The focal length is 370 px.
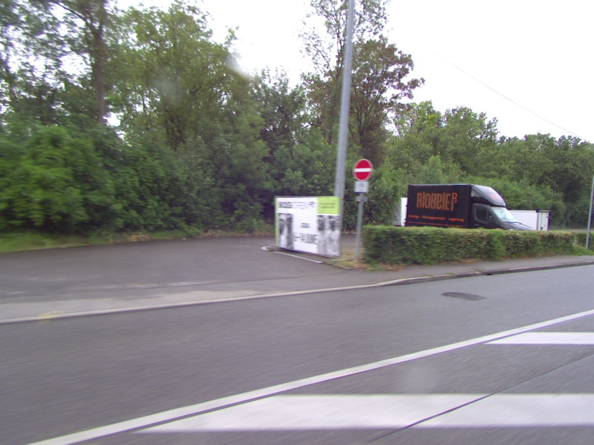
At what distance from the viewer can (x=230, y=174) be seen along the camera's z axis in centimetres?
2494

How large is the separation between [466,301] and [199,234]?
1539cm

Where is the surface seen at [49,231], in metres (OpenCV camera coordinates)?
(-9.89, 0.34, 14.30)

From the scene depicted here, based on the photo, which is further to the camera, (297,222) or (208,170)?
(208,170)

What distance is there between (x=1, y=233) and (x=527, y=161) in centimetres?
6993

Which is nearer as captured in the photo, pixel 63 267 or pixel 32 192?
pixel 63 267

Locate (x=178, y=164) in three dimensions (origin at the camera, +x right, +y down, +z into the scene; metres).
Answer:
(-6.32, -2.97, 19.48)

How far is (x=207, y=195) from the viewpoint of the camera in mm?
21058

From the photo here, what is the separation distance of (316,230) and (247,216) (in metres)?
11.1

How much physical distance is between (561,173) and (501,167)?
73.5ft

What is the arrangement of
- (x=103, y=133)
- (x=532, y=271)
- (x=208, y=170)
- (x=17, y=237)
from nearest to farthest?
(x=532, y=271), (x=17, y=237), (x=103, y=133), (x=208, y=170)

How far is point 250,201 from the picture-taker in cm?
2273

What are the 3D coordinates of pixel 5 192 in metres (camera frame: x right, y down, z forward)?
(-10.23, -1.03, 12.48)

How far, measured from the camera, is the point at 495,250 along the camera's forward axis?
14.3 meters

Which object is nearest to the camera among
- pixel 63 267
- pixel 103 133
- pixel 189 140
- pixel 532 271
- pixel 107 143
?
pixel 63 267

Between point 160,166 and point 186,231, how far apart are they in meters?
3.80

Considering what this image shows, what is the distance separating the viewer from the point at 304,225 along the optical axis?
1221cm

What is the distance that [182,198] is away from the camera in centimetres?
1939

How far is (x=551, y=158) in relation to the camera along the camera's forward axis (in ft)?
212

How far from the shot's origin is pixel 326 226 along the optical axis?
11296mm

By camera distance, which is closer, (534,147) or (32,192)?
(32,192)

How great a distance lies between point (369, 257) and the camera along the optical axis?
423 inches

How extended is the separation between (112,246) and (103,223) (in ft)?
8.76
